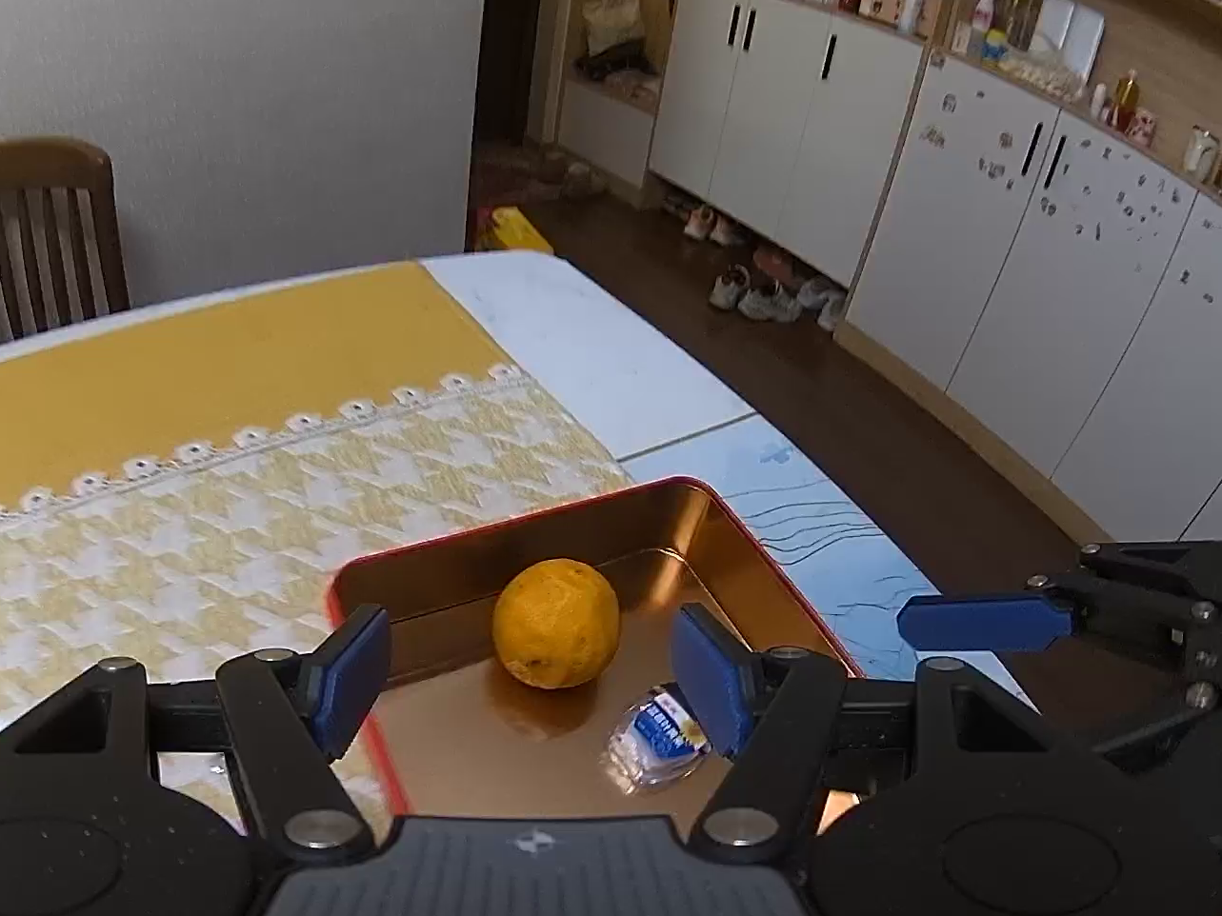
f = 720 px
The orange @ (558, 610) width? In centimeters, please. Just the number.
5.1

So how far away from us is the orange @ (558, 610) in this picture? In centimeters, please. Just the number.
27.5

